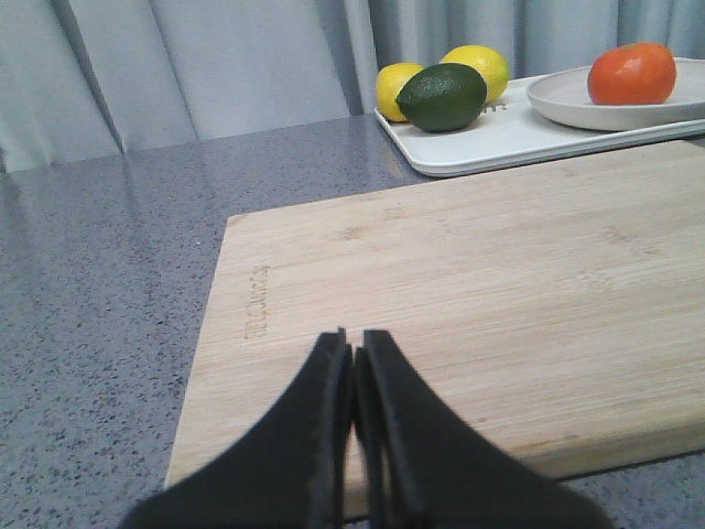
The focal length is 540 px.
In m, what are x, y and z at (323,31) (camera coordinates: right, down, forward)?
(-0.035, -0.242, 0.629)

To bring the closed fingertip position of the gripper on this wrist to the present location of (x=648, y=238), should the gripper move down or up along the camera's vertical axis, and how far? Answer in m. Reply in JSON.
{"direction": "up", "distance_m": 0.035}

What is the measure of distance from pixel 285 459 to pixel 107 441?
17.8 cm

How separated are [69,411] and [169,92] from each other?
462 millimetres

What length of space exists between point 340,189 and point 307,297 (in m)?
0.191

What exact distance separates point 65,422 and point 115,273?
0.138 meters

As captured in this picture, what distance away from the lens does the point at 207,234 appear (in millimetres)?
390

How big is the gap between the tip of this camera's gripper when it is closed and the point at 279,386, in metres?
0.094

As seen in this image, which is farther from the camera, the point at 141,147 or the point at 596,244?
the point at 141,147

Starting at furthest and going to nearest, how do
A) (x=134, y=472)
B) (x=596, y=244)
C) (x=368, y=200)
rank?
(x=368, y=200), (x=596, y=244), (x=134, y=472)

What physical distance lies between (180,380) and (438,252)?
0.140m

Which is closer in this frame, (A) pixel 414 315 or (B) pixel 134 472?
(B) pixel 134 472

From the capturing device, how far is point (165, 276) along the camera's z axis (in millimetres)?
337

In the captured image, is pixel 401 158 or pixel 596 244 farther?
pixel 401 158

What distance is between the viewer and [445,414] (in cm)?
8.0

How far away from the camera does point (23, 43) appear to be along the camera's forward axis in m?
0.572

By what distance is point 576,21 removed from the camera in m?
0.674

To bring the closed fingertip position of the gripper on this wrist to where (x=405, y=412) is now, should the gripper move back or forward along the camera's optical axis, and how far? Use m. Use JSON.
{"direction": "back", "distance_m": 0.036}

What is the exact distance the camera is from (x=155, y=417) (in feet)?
0.732

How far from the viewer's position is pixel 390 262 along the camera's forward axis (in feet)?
0.922

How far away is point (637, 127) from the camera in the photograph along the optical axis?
0.443 meters

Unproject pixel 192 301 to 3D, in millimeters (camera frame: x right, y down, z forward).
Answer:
(-90, 33, 305)

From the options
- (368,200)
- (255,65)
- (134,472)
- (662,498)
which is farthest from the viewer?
(255,65)

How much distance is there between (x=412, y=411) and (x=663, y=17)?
781 millimetres

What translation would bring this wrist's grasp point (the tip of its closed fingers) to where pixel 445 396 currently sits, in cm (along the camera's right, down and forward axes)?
(3.2, 2.0, 7.2)

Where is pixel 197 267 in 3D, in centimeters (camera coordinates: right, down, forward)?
(-9.8, 1.6, 34.2)

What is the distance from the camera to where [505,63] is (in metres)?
0.585
